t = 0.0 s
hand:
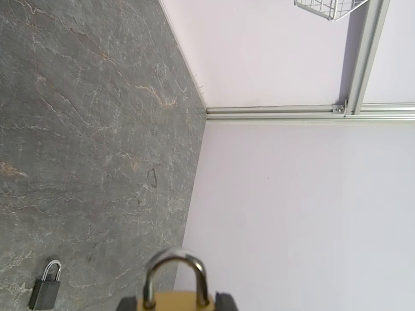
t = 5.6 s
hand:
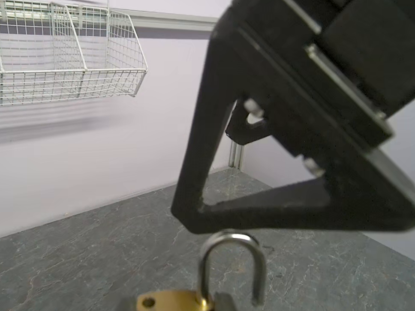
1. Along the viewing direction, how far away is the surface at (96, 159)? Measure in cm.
64.2 centimetres
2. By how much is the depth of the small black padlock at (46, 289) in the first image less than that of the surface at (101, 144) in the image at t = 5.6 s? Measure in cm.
32.7 centimetres
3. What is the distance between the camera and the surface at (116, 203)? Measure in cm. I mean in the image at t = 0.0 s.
45.7 centimetres
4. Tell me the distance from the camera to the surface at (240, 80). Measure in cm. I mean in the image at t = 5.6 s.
7.6 centimetres
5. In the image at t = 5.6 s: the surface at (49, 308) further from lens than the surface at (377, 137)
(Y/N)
Y
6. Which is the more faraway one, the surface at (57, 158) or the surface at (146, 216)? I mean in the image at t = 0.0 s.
The surface at (146, 216)
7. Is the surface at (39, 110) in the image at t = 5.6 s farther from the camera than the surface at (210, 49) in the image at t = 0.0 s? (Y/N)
N
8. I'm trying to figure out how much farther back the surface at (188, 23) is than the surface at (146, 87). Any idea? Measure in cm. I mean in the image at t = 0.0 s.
12.2 centimetres
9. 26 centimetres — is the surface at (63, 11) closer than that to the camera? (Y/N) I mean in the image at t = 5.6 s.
N
